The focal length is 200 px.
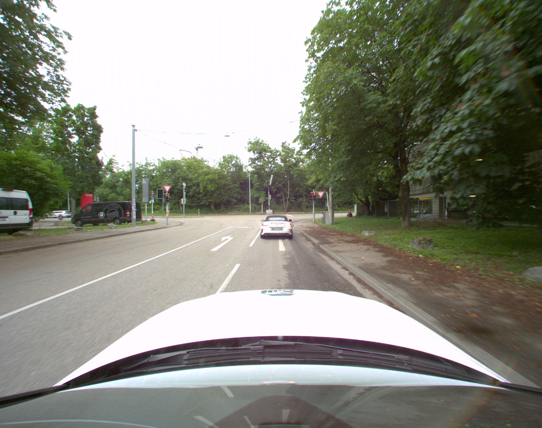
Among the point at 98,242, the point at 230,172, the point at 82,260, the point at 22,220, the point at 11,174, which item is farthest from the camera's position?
the point at 230,172

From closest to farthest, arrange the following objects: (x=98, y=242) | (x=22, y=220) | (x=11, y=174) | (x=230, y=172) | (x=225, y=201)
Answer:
(x=98, y=242)
(x=22, y=220)
(x=11, y=174)
(x=230, y=172)
(x=225, y=201)

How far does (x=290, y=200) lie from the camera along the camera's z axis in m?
50.7

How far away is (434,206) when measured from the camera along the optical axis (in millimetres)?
15171

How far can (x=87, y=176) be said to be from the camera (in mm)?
23044

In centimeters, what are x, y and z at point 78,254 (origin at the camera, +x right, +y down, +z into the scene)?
(-714, 151, 739)

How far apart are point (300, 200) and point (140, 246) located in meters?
39.9

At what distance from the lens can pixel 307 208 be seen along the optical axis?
47910 mm

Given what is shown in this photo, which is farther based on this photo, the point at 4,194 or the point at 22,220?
the point at 22,220

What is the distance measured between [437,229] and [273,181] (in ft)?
131

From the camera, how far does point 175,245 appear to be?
9153 mm

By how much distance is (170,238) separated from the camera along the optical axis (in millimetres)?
11494

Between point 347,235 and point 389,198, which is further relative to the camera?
point 389,198

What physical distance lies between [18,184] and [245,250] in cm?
1647

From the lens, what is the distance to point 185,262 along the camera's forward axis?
6.19 m

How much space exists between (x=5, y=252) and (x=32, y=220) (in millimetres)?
5770

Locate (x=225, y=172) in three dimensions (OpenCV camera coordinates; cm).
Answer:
(-1121, -900, 4592)

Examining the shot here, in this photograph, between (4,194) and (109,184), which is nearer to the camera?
(4,194)

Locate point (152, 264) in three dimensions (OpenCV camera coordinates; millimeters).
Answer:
(-3560, 1499, 5923)

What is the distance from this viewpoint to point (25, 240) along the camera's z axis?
9654 mm

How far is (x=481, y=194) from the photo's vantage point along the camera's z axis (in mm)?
6126

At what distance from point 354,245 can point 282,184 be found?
39102mm

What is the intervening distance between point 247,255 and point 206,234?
23.4ft
